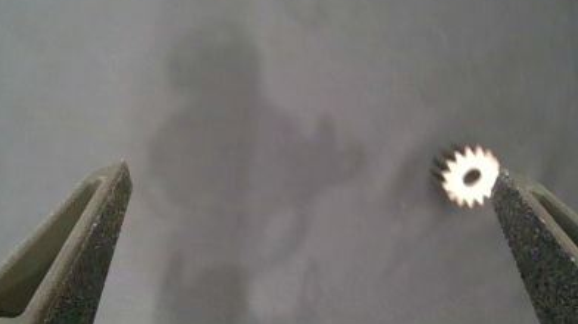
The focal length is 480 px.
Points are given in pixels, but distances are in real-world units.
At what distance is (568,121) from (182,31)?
295 mm

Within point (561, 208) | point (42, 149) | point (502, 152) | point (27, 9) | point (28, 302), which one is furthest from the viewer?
point (502, 152)

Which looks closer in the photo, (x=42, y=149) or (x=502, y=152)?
(x=42, y=149)

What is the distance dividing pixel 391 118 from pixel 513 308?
0.201 meters

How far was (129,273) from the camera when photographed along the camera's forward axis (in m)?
0.362

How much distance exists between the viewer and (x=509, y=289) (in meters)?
0.400

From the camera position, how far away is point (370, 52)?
345 millimetres

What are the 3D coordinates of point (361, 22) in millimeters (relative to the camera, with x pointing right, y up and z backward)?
(50, 96, -339)

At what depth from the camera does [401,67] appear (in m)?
0.350

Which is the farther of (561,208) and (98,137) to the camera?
(98,137)

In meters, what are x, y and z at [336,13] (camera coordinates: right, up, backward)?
(0.033, 0.101, -0.336)

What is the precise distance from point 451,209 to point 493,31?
0.134 metres

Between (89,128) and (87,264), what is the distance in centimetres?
26.4

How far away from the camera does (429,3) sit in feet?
1.122

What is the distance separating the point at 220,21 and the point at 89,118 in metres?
0.113

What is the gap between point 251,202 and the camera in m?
0.360

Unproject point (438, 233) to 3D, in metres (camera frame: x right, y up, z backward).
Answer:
(0.119, -0.057, -0.382)

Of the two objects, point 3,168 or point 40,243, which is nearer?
point 40,243

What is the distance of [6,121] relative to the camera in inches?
12.84

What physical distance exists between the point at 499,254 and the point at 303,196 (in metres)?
0.171

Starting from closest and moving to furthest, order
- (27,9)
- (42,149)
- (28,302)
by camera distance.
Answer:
(28,302) → (27,9) → (42,149)

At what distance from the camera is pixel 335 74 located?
0.345m

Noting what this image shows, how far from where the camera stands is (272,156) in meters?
0.354
